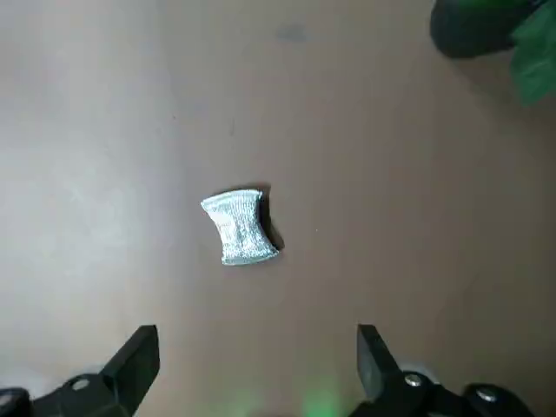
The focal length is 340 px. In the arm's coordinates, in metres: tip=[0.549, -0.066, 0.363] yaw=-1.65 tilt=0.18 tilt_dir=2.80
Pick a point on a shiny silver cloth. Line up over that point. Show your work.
Shiny silver cloth: pixel (232, 210)
Where the gripper would land: (284, 177)
Offset right in the image ≈ -0.078 m
Offset up in the image ≈ -0.046 m
Image right, in the arm's axes = (cos(yaw), sin(yaw)) = (cos(-1.65), sin(-1.65)) = (-0.079, -0.997)
Image up, in the arm's axes = (-sin(yaw), cos(yaw)) = (0.997, -0.079)
Move = offset right × image right + offset up × image up = -0.078 × (-0.079, -0.997) + (-0.046) × (0.997, -0.079) = (-0.040, 0.081) m
Target = tip + move = (0.549, -0.066) + (-0.040, 0.081) = (0.509, 0.015) m
Length of the move = √((-0.040)² + 0.081²) = 0.090 m
Lined up before moving (within 0.02 m)? 0.090 ≥ 0.02, so no
